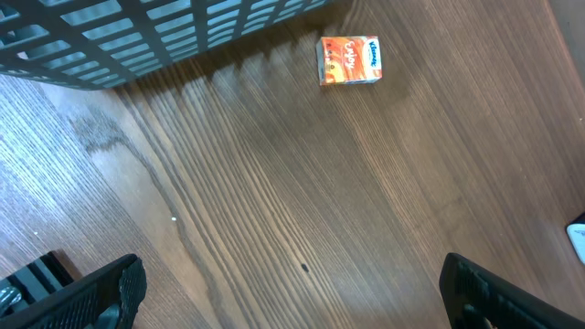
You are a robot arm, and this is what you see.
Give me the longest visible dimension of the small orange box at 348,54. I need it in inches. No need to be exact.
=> 3 in
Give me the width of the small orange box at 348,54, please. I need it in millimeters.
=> 53 mm
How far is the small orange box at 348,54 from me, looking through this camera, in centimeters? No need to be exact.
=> 35 cm
